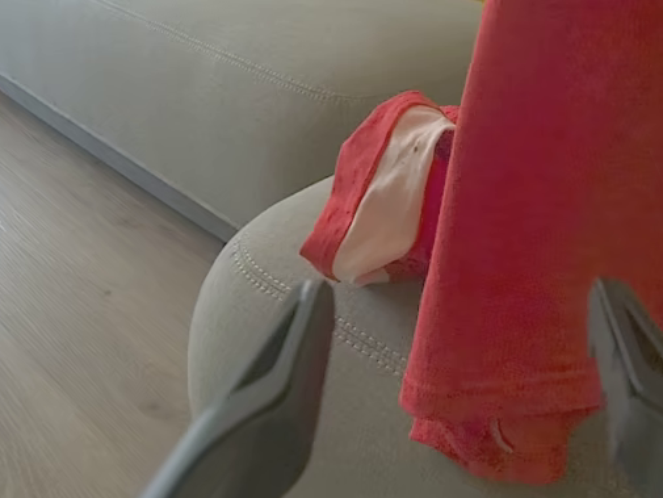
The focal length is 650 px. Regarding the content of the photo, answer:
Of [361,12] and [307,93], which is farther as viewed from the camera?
[361,12]

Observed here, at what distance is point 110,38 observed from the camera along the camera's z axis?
3.393 feet

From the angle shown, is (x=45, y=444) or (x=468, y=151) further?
(x=45, y=444)

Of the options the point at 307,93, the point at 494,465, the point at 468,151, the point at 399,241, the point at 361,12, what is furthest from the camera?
the point at 361,12

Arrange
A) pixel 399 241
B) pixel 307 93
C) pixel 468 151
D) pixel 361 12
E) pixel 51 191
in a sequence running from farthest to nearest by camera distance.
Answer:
1. pixel 51 191
2. pixel 361 12
3. pixel 307 93
4. pixel 399 241
5. pixel 468 151

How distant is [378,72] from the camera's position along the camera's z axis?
0.772 m

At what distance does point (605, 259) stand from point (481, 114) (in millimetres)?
71

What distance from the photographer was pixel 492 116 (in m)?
0.223

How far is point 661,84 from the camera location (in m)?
0.200

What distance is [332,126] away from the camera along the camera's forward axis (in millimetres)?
754

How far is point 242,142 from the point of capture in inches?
33.19

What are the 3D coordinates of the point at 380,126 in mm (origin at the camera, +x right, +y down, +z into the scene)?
(27, -70, 368)

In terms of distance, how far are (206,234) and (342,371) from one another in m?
0.756

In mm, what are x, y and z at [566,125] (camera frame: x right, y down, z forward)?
(81, -44, 214)

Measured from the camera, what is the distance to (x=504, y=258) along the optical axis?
0.238 meters

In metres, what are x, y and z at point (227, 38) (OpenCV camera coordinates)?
(-0.132, -0.273, 0.870)

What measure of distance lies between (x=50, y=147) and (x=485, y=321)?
1.313m

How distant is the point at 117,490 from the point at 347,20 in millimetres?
636

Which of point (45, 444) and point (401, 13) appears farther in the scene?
point (401, 13)

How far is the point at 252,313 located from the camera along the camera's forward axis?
458 millimetres

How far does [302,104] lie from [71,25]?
548 millimetres

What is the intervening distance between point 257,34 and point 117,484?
54.8cm

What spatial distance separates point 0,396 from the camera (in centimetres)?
84.9
